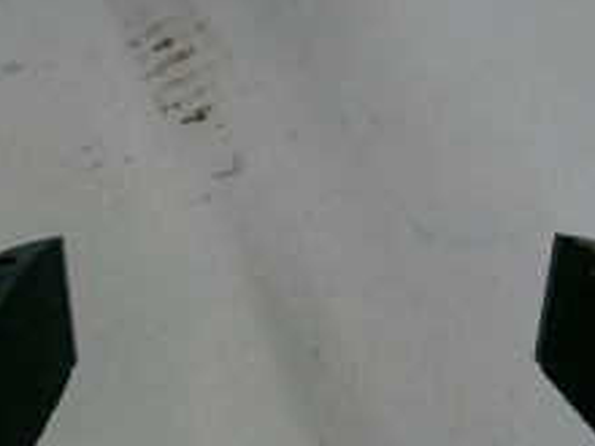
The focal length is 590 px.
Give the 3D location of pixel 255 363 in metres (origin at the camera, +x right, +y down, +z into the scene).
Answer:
(-0.018, 0.060, 0.247)

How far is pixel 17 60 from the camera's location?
291 millimetres

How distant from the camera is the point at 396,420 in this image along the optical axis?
0.241m

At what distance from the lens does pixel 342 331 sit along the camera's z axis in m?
0.252

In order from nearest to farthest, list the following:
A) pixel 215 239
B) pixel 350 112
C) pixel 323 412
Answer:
1. pixel 323 412
2. pixel 215 239
3. pixel 350 112

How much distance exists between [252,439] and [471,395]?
0.299 feet

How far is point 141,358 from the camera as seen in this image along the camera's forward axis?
0.808 ft

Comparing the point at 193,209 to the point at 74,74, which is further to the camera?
the point at 74,74

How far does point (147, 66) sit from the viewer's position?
0.954ft

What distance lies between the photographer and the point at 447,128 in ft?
0.925

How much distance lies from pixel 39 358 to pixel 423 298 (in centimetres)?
19.6

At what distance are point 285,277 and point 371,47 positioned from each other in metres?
0.124

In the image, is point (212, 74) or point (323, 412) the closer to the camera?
point (323, 412)

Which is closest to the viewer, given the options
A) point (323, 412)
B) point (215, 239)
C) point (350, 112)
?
point (323, 412)

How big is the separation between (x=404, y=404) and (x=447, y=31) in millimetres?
180

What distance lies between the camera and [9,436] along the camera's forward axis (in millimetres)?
74

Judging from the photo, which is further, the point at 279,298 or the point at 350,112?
the point at 350,112

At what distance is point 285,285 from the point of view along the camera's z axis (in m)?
0.257

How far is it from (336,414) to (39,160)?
0.181 meters

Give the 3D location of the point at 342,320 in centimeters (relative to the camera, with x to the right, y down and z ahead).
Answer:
(1.8, 4.2, 25.3)

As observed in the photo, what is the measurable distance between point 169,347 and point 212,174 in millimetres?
82

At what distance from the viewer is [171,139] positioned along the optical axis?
0.913 feet

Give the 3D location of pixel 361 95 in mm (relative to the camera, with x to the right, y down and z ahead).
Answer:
(30, -61, 287)
